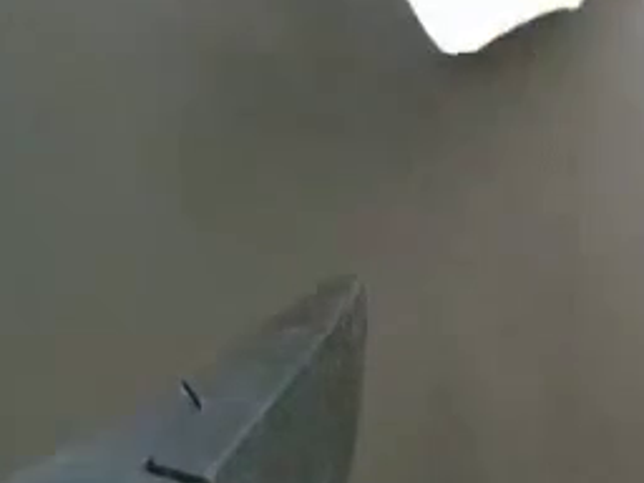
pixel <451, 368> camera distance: 173 millimeters
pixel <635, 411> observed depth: 162 millimeters
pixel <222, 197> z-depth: 197 millimeters
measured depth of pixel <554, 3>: 175 millimeters
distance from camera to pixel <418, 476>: 169 millimeters
